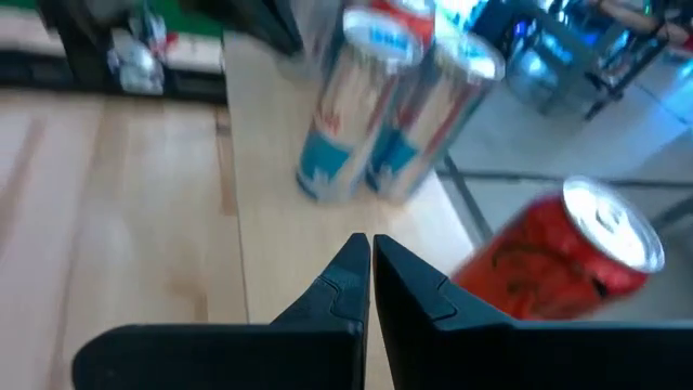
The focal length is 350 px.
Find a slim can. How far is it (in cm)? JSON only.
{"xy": [441, 93], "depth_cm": 23.7}
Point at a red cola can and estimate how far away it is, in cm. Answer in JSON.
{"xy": [574, 256], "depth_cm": 16.6}
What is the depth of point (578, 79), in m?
2.813
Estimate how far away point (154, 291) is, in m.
0.343
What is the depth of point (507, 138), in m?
2.468
